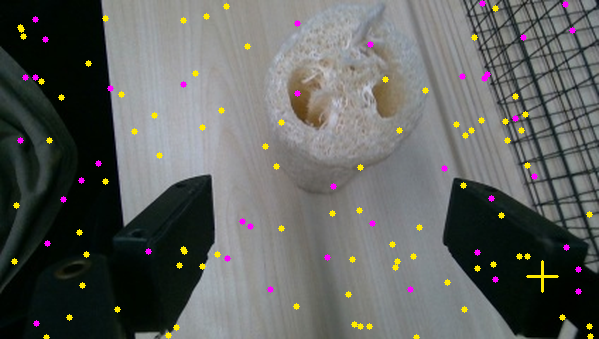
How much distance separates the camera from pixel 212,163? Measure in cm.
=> 19.1 centimetres
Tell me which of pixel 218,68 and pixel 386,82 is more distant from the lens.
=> Pixel 218,68
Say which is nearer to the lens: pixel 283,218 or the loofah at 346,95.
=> The loofah at 346,95
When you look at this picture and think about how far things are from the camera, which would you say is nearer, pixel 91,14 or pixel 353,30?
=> Pixel 353,30
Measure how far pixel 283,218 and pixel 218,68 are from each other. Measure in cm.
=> 10.7 centimetres
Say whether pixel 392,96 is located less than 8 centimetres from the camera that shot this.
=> No
